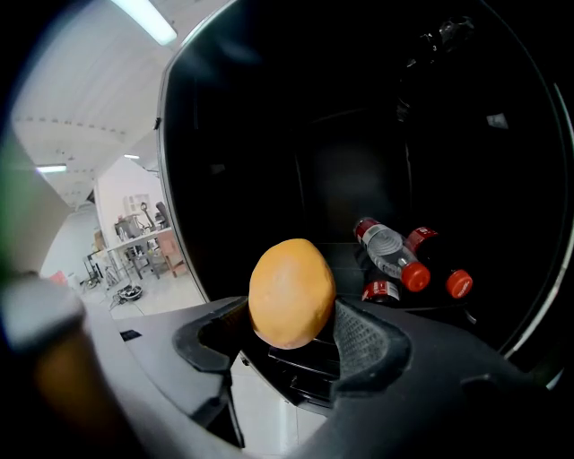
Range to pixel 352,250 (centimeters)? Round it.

35 centimeters

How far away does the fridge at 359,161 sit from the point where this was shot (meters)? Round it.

0.29 meters

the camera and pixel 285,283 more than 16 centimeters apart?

no

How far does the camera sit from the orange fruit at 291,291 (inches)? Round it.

3 inches

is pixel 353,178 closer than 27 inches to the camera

yes

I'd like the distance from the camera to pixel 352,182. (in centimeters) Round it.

32 centimeters

